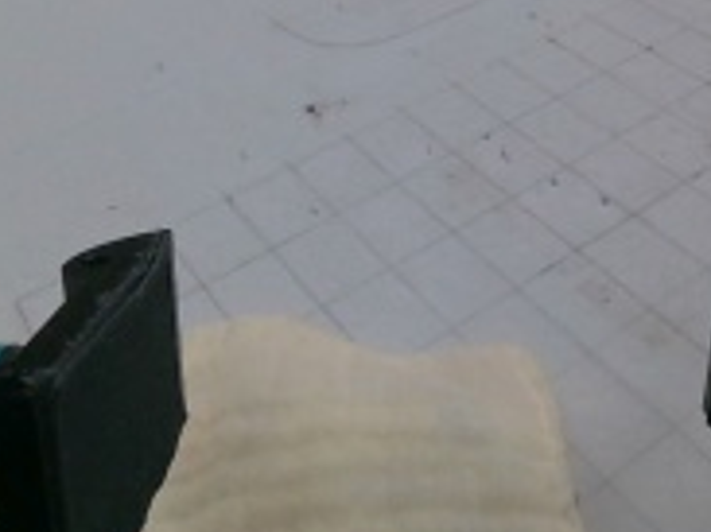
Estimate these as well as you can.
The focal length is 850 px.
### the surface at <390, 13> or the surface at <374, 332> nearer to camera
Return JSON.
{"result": "surface at <374, 332>"}

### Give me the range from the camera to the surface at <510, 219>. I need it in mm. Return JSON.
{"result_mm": 215}

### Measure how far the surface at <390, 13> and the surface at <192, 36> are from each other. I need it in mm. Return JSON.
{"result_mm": 68}

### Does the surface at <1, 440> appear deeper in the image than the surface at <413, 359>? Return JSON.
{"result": false}

